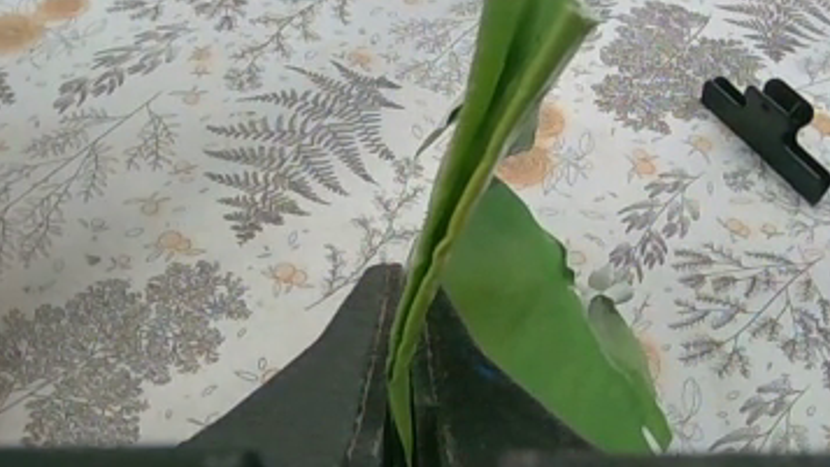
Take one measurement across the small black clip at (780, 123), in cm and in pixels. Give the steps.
Physical size ~ 4.1 cm
Opposite edges: (755, 150), (803, 99)
Size in the image = sqrt((803 - 755)**2 + (150 - 99)**2) = 70 px
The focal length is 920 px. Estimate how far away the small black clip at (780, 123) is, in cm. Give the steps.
Depth = focal length * physical size / size in the image = 920 * 4.1 / 70 = 53.9 cm
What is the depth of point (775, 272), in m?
0.483
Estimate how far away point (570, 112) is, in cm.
55.9
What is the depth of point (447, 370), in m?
0.098
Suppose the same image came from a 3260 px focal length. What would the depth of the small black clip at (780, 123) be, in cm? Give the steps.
Depth = focal length * physical size / size in the image = 3260 * 4.1 / 70 = 190.9 cm
